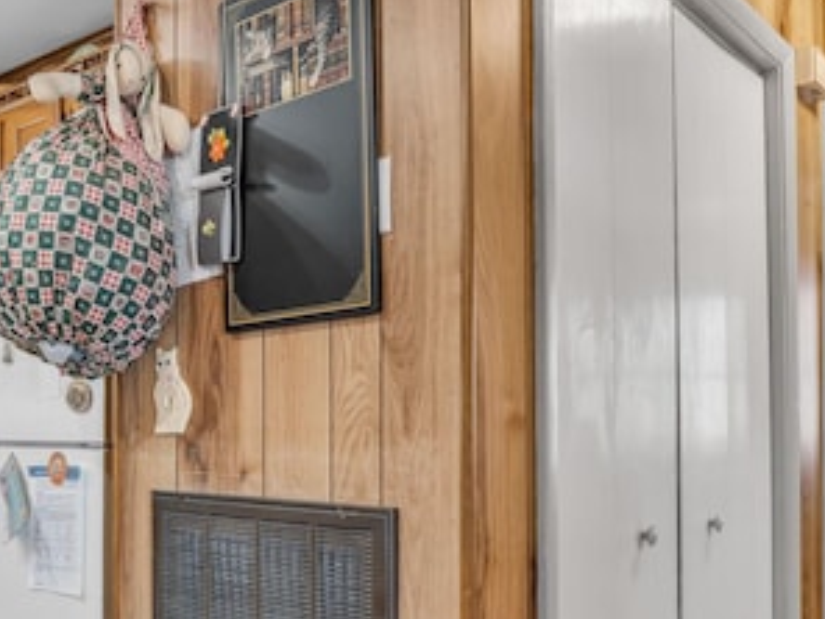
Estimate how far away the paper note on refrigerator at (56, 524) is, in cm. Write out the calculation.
Opposite edges: (57, 451), (59, 596)
Physical size ~ 31.6 cm
Size in the image = sqrt((59 - 57)**2 + (596 - 451)**2) = 145 px
Focal length ~ 1000 px
Depth = focal length * physical size / size in the image = 1000 * 31.6 / 145 = 217.9 cm
